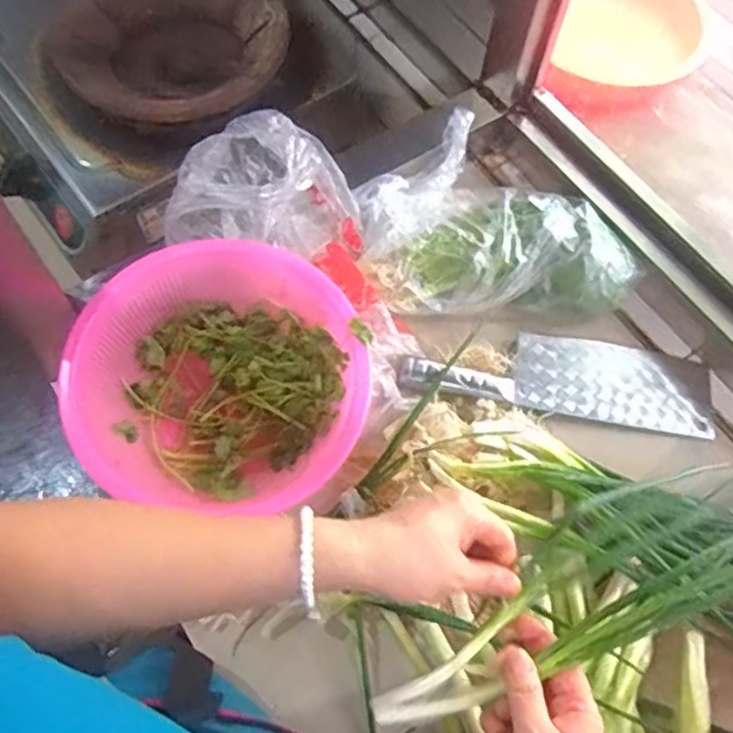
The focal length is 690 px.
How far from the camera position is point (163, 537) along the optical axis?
1.089 feet

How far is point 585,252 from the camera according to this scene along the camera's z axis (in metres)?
0.65

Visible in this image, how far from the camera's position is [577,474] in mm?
577

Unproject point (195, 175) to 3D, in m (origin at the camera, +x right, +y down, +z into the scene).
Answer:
(-0.138, -0.154, 0.554)

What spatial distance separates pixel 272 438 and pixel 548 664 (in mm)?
297

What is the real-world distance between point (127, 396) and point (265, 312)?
0.471 ft

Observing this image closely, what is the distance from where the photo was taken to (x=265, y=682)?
1.737 feet

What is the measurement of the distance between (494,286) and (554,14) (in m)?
0.26

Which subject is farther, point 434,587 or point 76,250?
point 76,250

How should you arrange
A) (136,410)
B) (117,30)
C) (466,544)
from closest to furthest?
(466,544), (136,410), (117,30)

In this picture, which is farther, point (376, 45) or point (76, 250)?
point (376, 45)

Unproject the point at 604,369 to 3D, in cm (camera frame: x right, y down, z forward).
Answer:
(22.9, 0.3, 66.4)

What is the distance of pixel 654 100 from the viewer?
230.0 cm

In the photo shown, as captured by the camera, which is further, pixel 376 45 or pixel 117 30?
pixel 376 45

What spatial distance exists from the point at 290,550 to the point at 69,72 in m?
0.60

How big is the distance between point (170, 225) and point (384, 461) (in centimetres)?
27.4

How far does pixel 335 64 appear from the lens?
0.75 meters

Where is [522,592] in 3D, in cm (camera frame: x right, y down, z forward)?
(9.7, 14.0, 42.7)

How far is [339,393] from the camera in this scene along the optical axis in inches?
23.81

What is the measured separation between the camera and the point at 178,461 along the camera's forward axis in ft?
1.94

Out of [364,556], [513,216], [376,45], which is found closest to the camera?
[364,556]

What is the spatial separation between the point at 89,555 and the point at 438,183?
511 millimetres

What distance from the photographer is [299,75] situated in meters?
0.73
